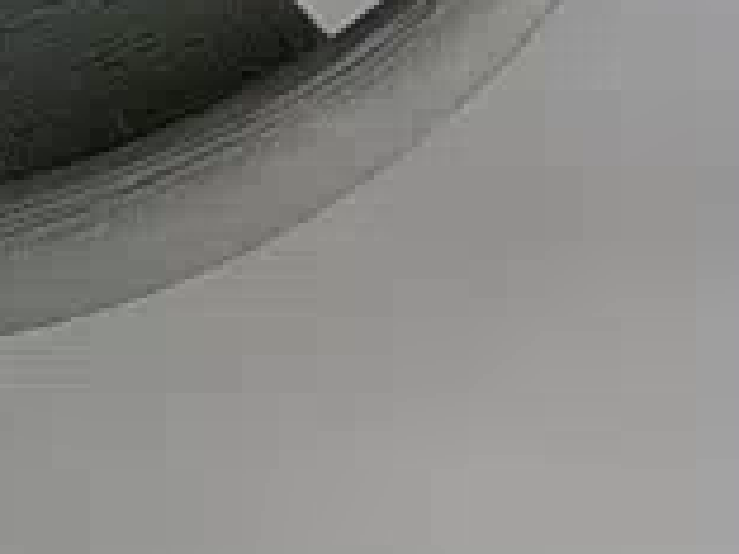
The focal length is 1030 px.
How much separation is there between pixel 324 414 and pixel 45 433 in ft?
0.436

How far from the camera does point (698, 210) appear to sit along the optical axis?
43.9cm

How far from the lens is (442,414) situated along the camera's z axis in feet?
1.439

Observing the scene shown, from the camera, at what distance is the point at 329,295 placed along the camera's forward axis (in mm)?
455

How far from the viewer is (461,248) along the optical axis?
451 mm

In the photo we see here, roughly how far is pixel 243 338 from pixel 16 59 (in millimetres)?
316

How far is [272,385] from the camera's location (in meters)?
0.452

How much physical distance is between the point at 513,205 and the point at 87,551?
244mm

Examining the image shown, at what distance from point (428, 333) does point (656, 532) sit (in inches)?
4.75

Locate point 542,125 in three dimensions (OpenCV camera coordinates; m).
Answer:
(0.074, -0.066, 0.455)

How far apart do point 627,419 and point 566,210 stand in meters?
0.091

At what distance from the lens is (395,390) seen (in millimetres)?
444

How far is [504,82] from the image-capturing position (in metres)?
0.461

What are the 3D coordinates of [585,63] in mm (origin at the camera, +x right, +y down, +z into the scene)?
(92, -93, 457)

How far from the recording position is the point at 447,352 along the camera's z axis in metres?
0.443

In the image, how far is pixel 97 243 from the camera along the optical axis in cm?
12.0

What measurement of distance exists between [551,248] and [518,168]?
0.126 ft

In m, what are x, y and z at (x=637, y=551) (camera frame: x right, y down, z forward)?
(0.105, 0.110, 0.418)
